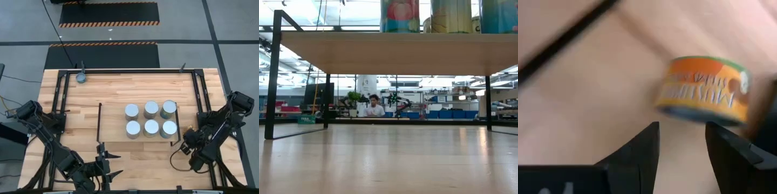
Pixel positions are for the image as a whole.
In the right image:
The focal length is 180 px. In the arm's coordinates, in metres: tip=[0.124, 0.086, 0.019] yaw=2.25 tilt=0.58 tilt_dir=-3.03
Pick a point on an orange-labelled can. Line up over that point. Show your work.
Orange-labelled can: at (705, 88)
Going straight down, the gripper lands at: (664, 125)
Offset right in the image ~ 0.005 m
Offset up in the image ~ 0.023 m
Image right, in the arm's axes = (cos(yaw), sin(yaw)) = (cos(2.25), sin(2.25)) = (-0.628, 0.778)
Image up, in the arm's axes = (-sin(yaw), cos(yaw)) = (-0.778, -0.628)
Move = offset right * image right + offset up * image up = 0.005 * (-0.628, 0.778) + 0.023 * (-0.778, -0.628) = (-0.021, -0.011) m
New position = tip + move = (0.124, 0.086) + (-0.021, -0.011) = (0.103, 0.075) m
Distance to move = sqrt((-0.021)**2 + (-0.011)**2) = 0.024 m
Already lined up (within 0.02 m)? 0.024 >= 0.02, so no
